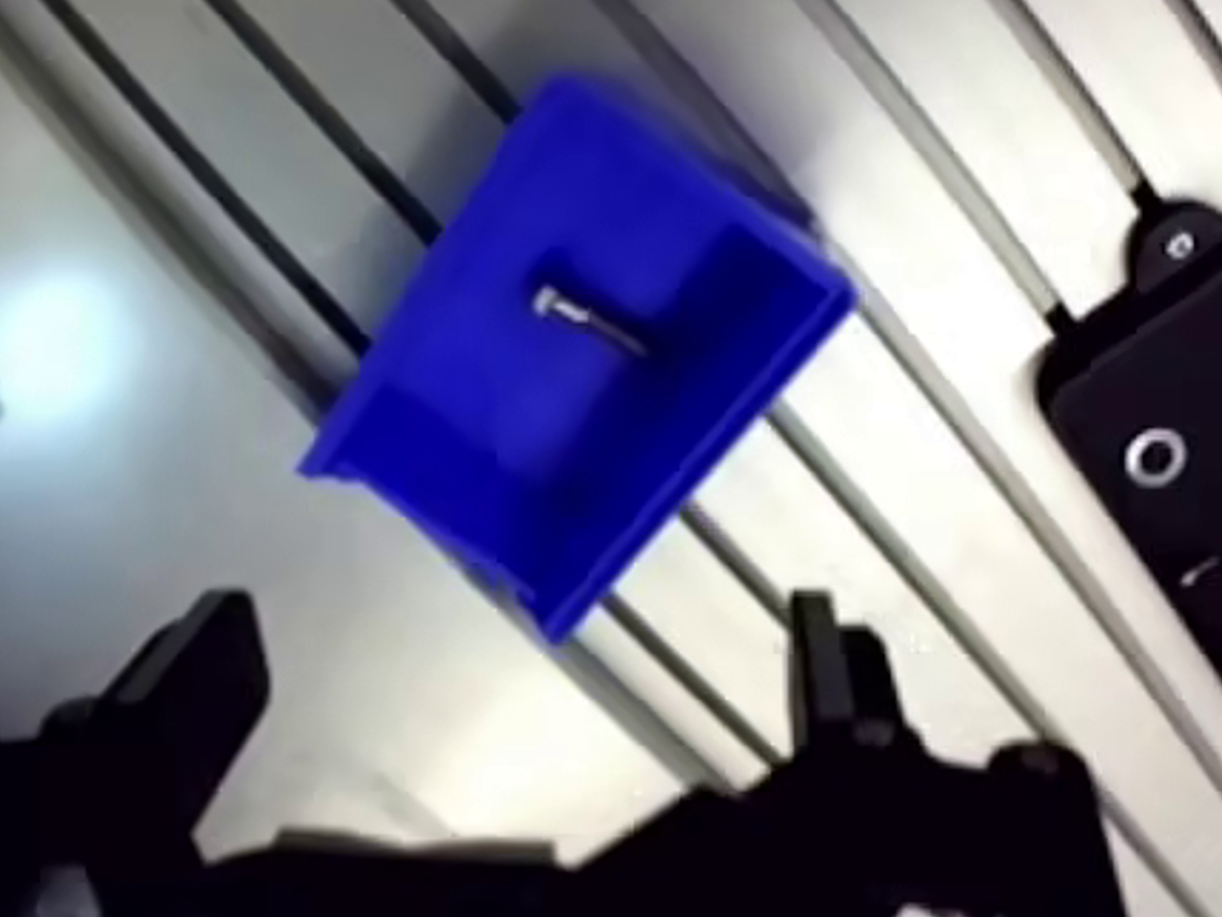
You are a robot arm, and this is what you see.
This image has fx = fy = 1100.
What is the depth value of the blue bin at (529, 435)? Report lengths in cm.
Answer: About 39.6 cm
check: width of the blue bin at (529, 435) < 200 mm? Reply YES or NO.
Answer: YES
